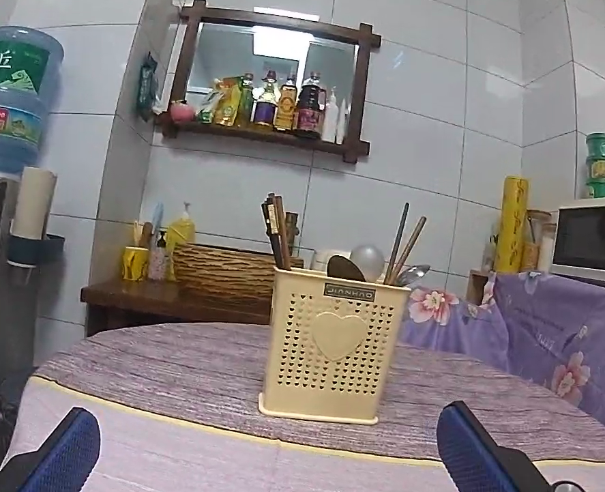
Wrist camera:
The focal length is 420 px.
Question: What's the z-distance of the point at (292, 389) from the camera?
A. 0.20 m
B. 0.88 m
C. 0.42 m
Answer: C

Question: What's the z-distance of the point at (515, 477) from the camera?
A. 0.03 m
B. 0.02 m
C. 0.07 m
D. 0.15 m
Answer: C

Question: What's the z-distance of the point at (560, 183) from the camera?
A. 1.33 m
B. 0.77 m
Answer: A

